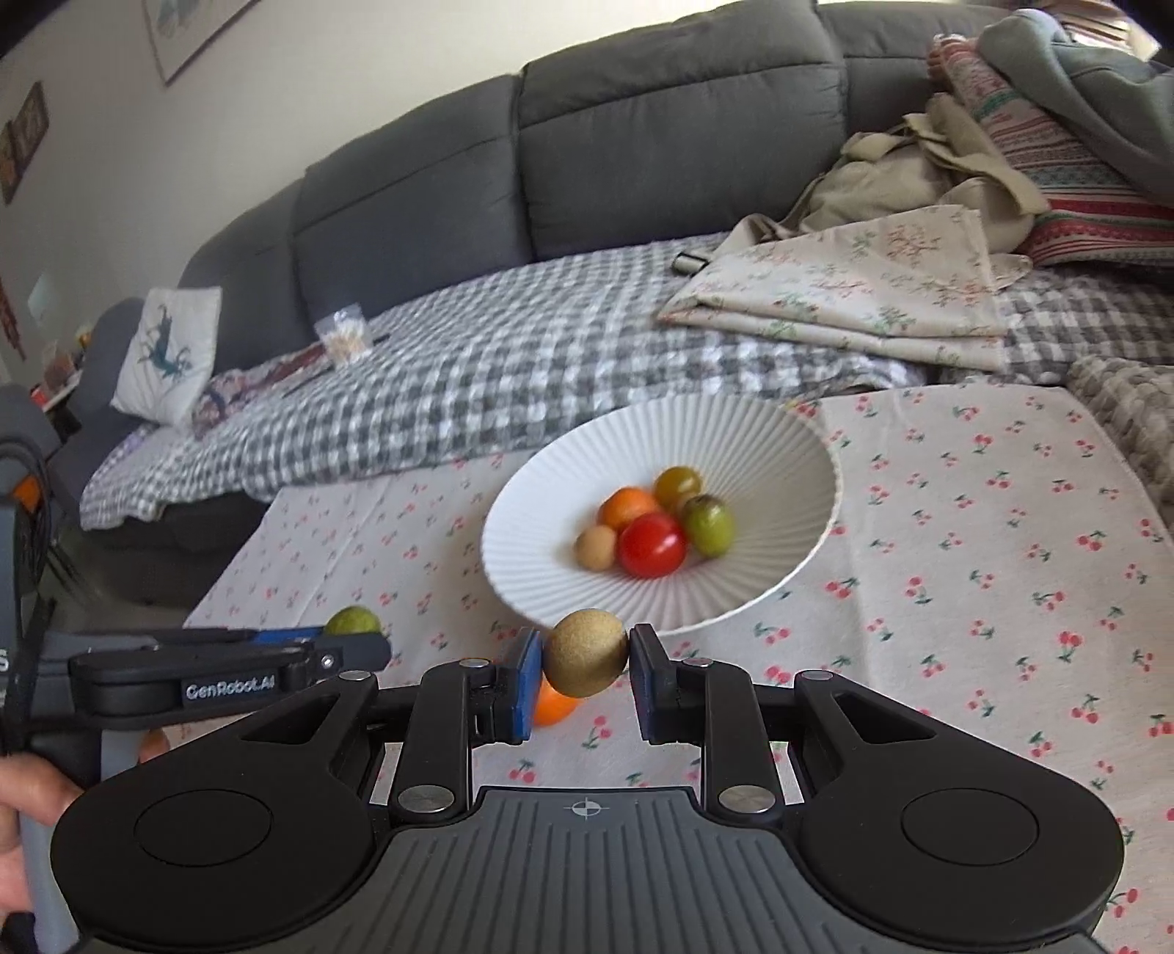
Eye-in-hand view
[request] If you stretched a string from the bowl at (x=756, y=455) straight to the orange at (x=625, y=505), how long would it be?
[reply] My estimate is 9.1 cm.
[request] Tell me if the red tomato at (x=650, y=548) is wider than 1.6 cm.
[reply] Yes.
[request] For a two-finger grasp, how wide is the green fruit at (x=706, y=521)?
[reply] Around 2.7 cm, I'd say.
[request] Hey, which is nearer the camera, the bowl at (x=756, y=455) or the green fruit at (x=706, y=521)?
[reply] The green fruit is nearer.
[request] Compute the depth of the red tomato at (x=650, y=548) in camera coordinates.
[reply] I'd estimate 30.0 cm.
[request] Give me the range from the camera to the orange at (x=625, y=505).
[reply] Approximately 33.0 cm.
